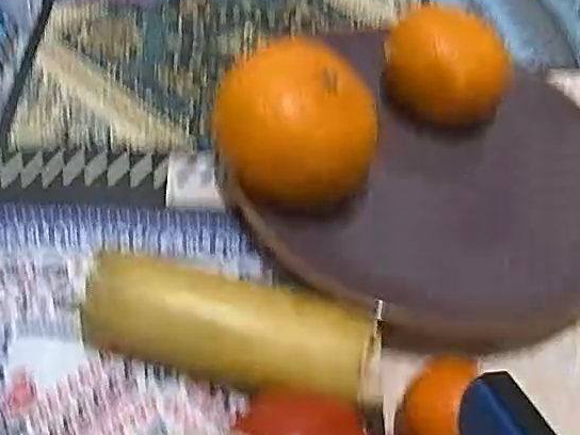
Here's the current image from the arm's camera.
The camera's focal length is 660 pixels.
Question: If the camera were centred on the small orange at pixel 449,63 and should pan to centre the large orange at pixel 295,116, which pan direction would be an error, left or right?
Answer: Right.

Question: Suppose someone mistakenly exchanged the positions of the large orange at pixel 295,116 and the small orange at pixel 449,63. Would the small orange at pixel 449,63 end up on the left or right of the large orange at pixel 295,116 from this camera's view?
Answer: Left.

Question: If you stood where the camera is, facing the same way, which way, right or left, would you turn your head to look straight at the dark brown round plate at pixel 479,236?
Answer: Right.

